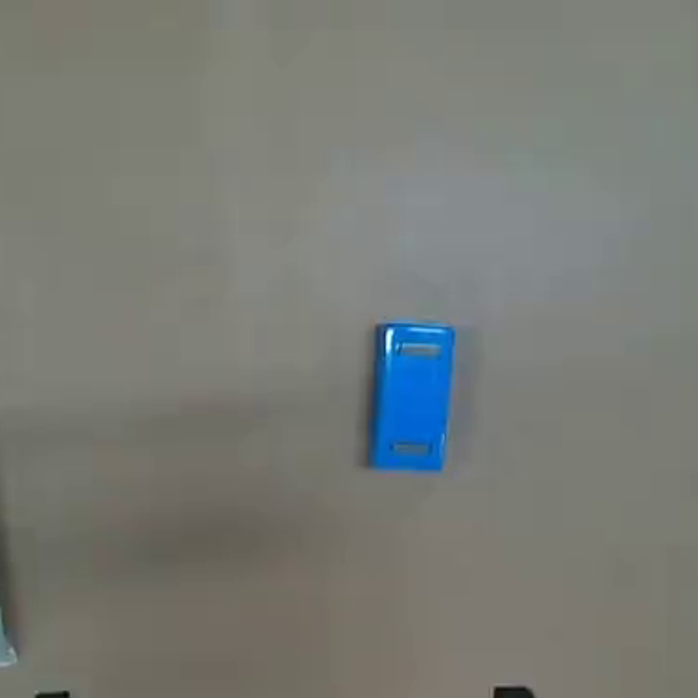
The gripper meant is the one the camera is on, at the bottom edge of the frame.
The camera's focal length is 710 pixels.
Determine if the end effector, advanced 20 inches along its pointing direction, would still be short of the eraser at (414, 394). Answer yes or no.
no
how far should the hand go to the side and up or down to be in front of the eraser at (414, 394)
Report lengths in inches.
Shift 2.7 inches right and 1.9 inches up.
